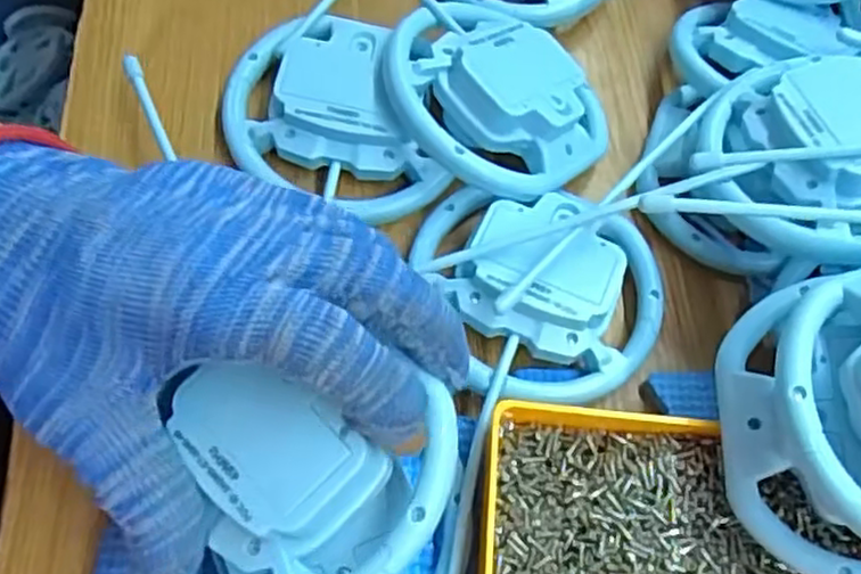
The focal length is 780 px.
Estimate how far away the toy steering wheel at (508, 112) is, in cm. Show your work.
Edges: (389, 100), (599, 101)
Physical size ≈ 8.9 cm
Size in the image = √((599 - 389)² + (101 - 100)²) = 210 px
Distance from the camera = focal length · physical size / size in the image = 780 · 8.9 / 210 = 33.1 cm
